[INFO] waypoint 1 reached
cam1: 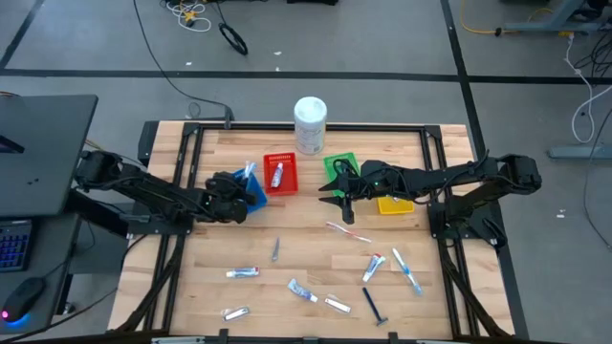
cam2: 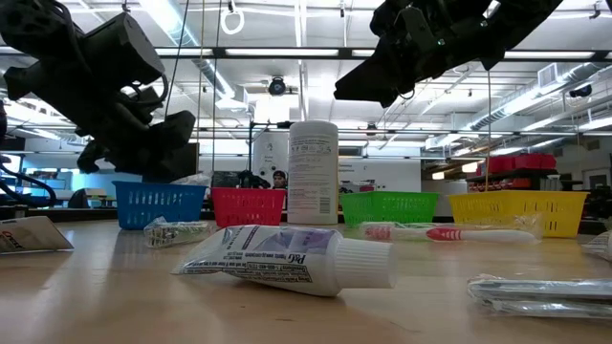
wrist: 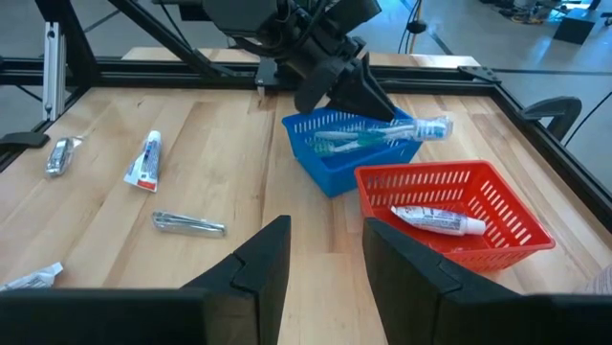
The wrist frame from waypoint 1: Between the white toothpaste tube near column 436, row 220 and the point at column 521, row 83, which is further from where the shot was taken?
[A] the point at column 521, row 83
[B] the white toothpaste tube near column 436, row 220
[A] the point at column 521, row 83
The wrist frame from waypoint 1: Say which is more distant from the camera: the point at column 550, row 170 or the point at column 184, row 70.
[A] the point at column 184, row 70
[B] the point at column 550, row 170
[A] the point at column 184, row 70
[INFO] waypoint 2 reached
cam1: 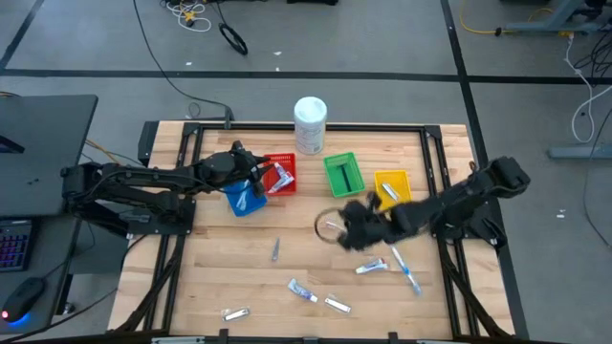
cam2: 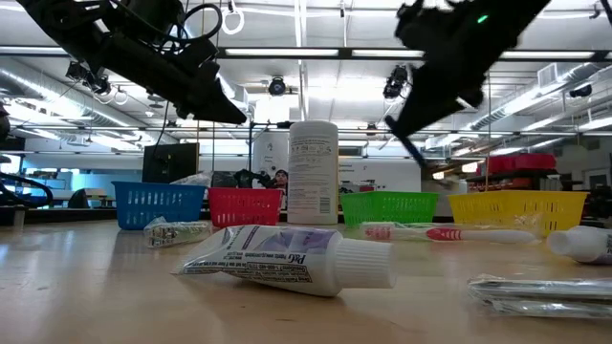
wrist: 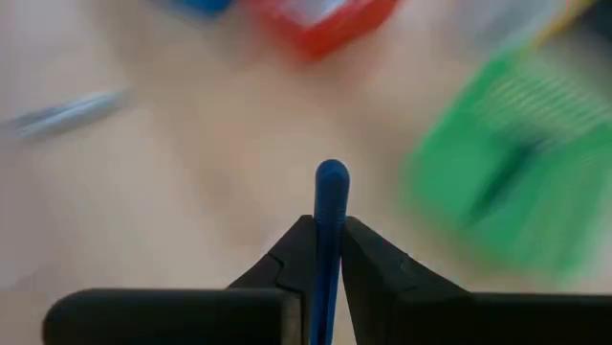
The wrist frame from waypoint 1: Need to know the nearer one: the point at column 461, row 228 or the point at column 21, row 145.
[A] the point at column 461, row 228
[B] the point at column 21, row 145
[A] the point at column 461, row 228
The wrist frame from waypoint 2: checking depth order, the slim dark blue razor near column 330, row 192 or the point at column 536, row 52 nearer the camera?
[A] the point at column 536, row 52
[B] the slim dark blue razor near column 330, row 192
[B] the slim dark blue razor near column 330, row 192
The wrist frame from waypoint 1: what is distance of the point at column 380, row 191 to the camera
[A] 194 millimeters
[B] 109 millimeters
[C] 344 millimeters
[C] 344 millimeters
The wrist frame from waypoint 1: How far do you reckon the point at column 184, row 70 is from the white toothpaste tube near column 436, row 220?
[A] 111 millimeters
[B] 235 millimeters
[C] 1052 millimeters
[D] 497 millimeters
[D] 497 millimeters
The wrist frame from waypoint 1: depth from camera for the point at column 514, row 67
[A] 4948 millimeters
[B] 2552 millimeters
[B] 2552 millimeters
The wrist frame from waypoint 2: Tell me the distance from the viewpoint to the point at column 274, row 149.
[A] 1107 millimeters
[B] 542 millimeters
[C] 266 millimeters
[C] 266 millimeters
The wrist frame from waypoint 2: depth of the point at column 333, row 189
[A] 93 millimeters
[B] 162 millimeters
[A] 93 millimeters
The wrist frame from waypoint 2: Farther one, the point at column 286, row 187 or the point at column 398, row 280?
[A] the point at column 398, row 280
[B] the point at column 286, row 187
[B] the point at column 286, row 187
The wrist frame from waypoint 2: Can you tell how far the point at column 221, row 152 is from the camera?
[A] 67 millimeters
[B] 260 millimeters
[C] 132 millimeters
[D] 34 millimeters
[B] 260 millimeters
